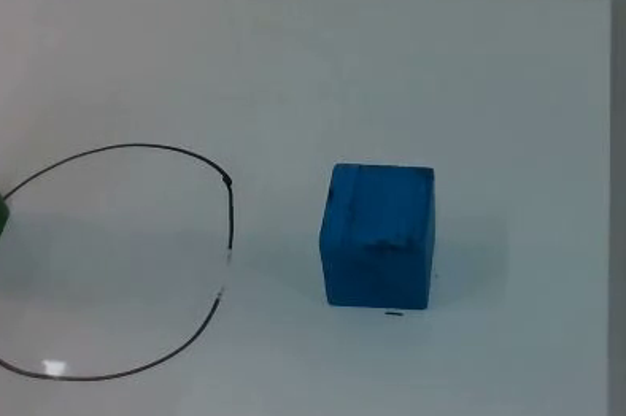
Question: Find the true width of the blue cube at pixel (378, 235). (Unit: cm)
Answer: 5.2 centimeters

